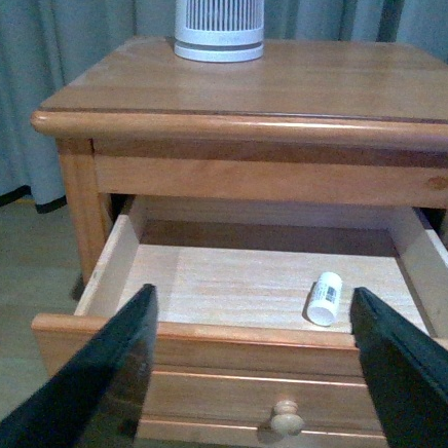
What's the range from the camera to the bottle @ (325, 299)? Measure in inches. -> Approximately 16.4 inches
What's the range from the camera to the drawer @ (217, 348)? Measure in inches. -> Approximately 11.2 inches
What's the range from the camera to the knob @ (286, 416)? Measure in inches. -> Approximately 12.0 inches
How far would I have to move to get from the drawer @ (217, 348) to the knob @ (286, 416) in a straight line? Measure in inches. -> Approximately 3.1 inches
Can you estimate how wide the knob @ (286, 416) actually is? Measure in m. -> Approximately 0.022 metres
